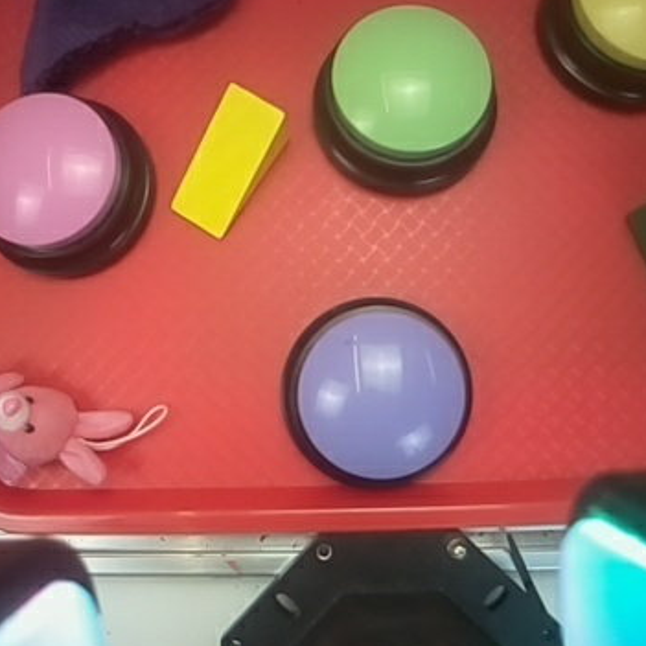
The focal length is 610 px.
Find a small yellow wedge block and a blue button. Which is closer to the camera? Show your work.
Small yellow wedge block: at (230, 161), depth ≈ 27.5 cm
Blue button: at (380, 392), depth ≈ 24.7 cm
Depths: 24.7 < 27.5
Closer to the camera: blue button
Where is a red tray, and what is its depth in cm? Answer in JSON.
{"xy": [547, 367], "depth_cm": 28.5}
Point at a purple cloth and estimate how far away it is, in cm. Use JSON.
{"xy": [115, 8], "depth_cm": 28.2}
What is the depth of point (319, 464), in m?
0.27
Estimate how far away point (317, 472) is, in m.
0.28
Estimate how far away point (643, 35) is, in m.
0.26
